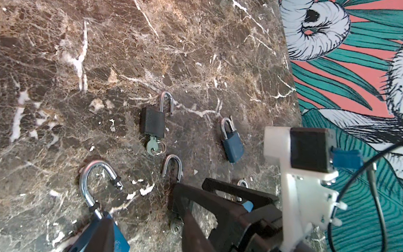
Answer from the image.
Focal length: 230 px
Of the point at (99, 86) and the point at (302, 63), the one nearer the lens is the point at (99, 86).
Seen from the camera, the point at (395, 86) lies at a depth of 0.665 m.
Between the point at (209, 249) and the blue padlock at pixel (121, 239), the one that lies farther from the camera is the blue padlock at pixel (121, 239).
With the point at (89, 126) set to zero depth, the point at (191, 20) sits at 0.157 m.
